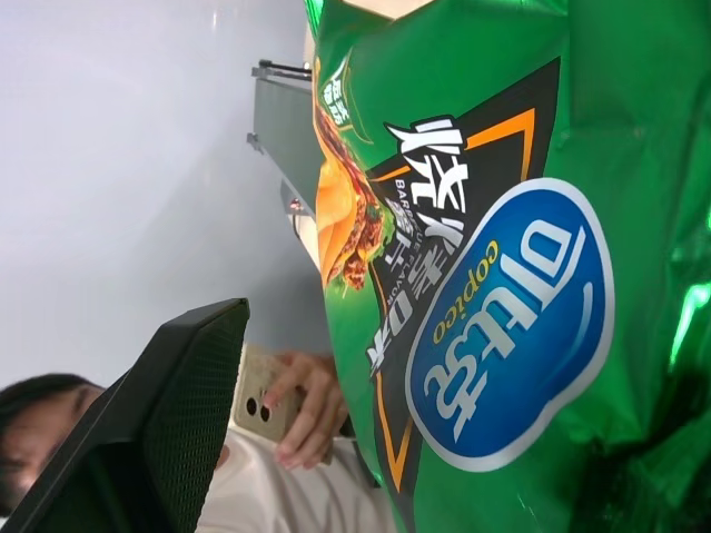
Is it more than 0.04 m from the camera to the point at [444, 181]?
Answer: Yes
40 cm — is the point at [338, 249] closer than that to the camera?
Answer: Yes
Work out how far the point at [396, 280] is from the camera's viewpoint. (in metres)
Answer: Depth: 0.125 m.
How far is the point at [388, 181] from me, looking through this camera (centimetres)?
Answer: About 13.1 cm.
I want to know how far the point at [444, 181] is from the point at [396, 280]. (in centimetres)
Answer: approx 3.4 cm
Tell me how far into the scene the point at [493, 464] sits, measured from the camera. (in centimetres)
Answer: Approximately 7.0 cm.
